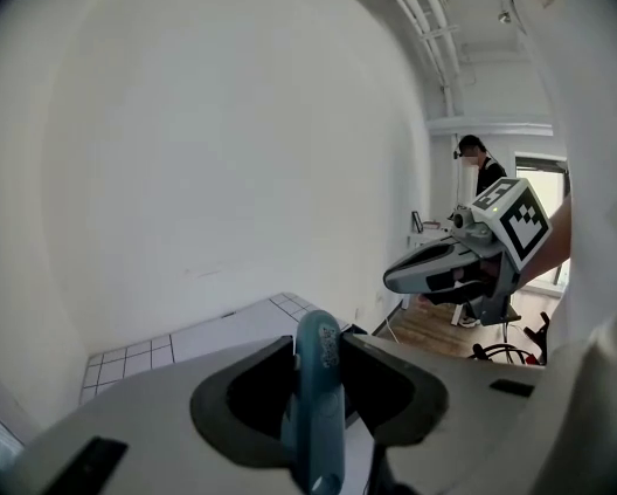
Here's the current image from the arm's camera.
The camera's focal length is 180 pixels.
Give me the depth of the point at 435,337. [centimetres] Tell me briefly.
Somewhere near 114.4 cm.
Where along the depth axis is the point at 353,290, counting from the camera (centimetres)? Tell me briefly.
Around 89.3 cm.
distance from camera to the point at 164,167 (centimetres)? Tell me briefly.
It's about 30.9 cm away.
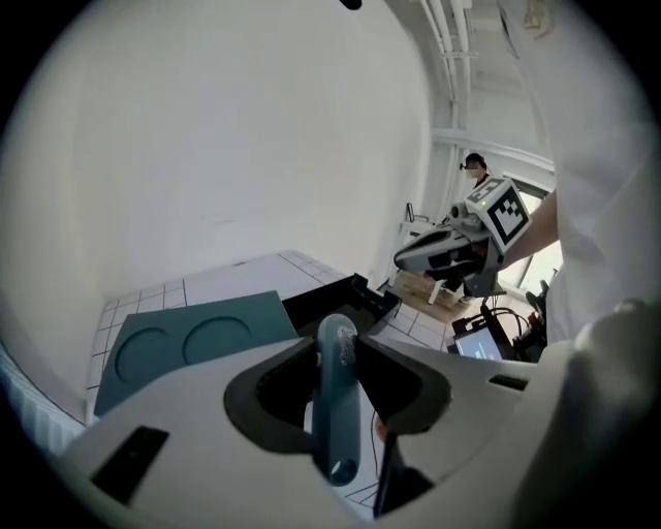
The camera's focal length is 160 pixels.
Give me the depth of the point at 428,267. [centimetres] Tell me briefly.
Somewhere near 19.4 cm.
Where along the depth axis is the point at 386,236, counting from the camera (centimetres)? Tell me briefly.
Around 126.7 cm.
distance from camera to the point at 206,169 (centimetres)? Tell me briefly.
It's about 27.7 cm away.
